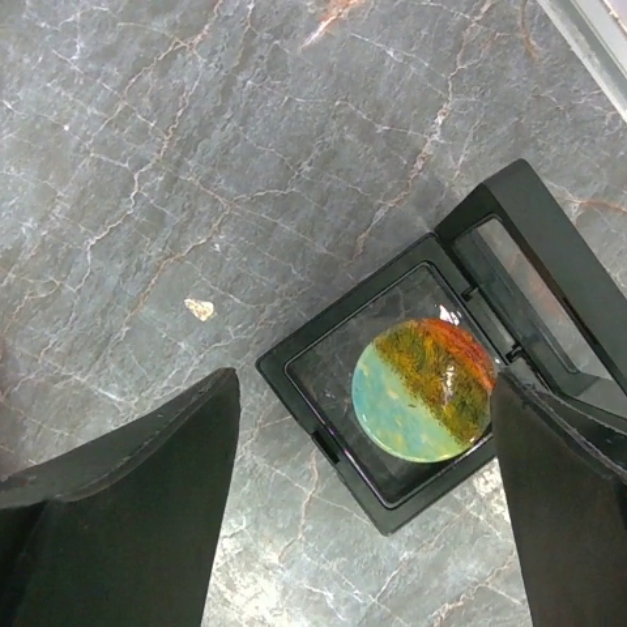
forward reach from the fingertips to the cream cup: cream cup not found
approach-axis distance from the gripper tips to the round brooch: 0.9 centimeters
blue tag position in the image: no blue tag in this image
